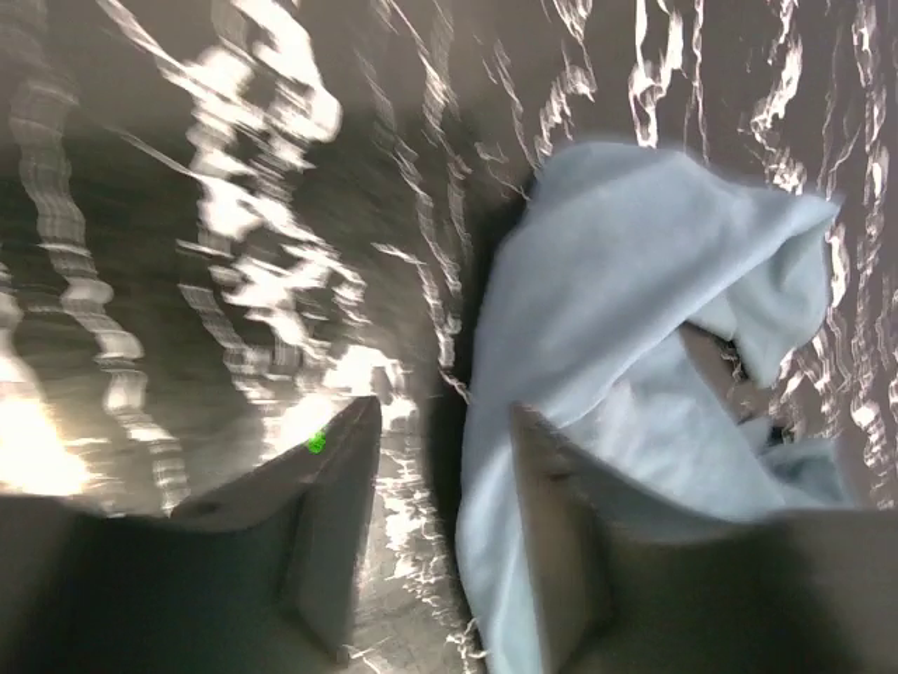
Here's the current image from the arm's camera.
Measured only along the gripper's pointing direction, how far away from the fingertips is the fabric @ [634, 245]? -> 9.8 cm.
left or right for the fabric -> Right.
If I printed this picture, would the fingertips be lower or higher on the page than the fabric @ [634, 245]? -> Lower.
